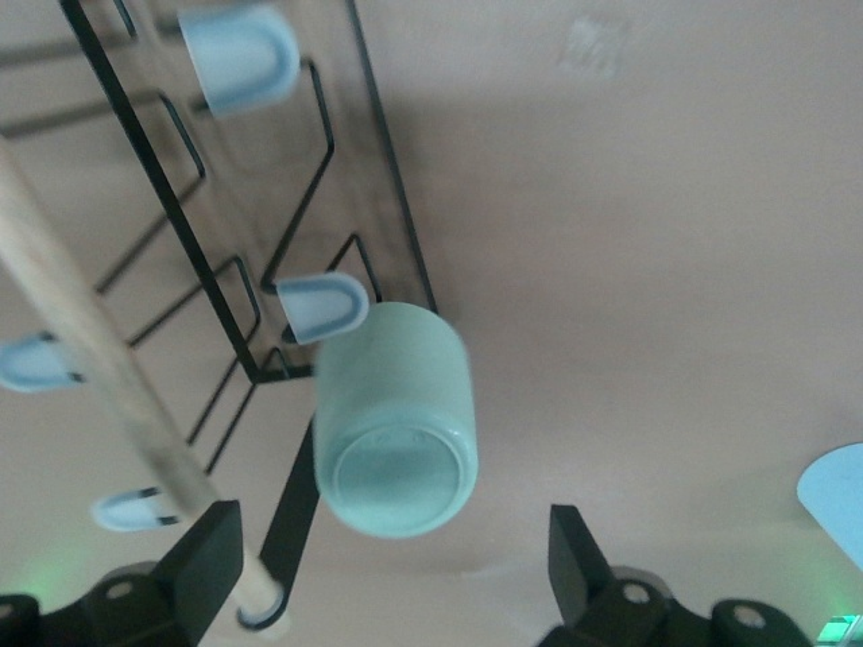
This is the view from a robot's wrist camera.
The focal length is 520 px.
**Question:** How far must the end effector move forward until its tips are level with the mint green cup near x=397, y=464?
**Answer:** Approximately 4.4 centimeters

